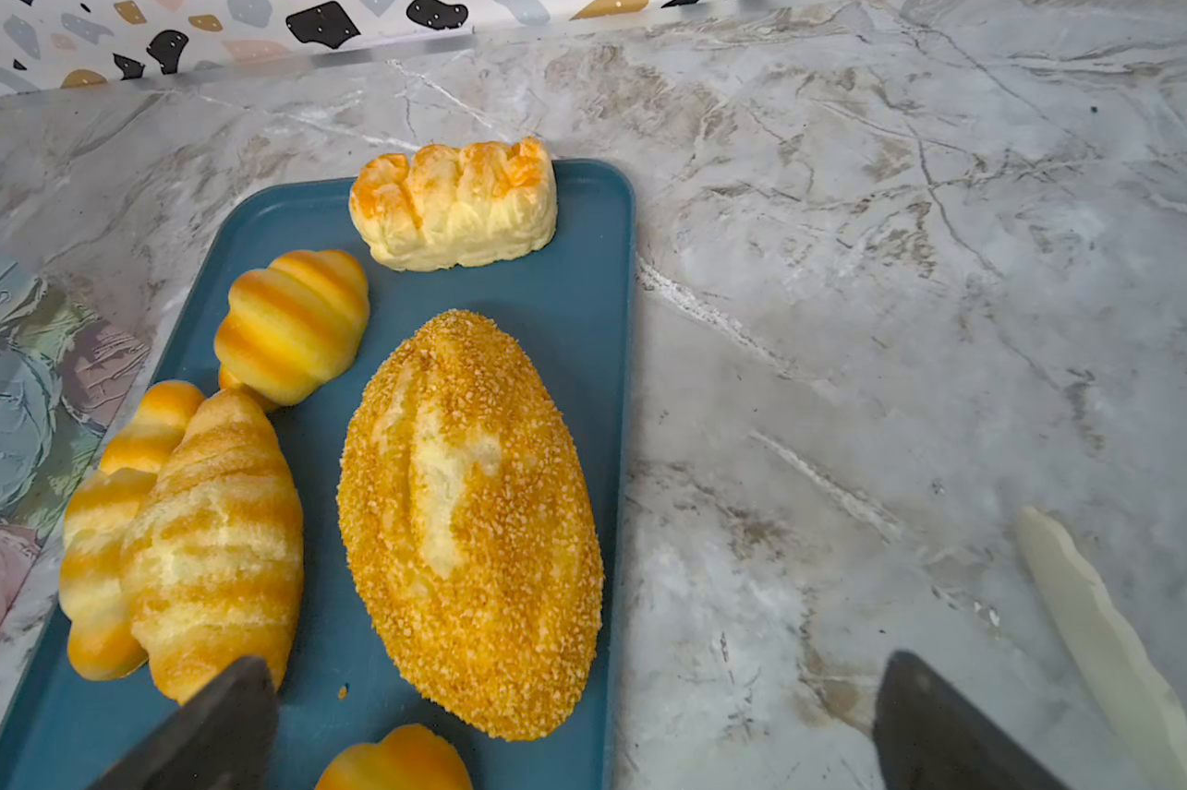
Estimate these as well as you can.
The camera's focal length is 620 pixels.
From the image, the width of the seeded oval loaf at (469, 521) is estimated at 9.4 cm.
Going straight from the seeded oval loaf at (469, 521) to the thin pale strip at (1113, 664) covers 21.2 cm.
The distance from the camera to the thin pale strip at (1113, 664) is 19.4 cm.
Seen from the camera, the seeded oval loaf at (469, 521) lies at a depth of 22.4 cm.
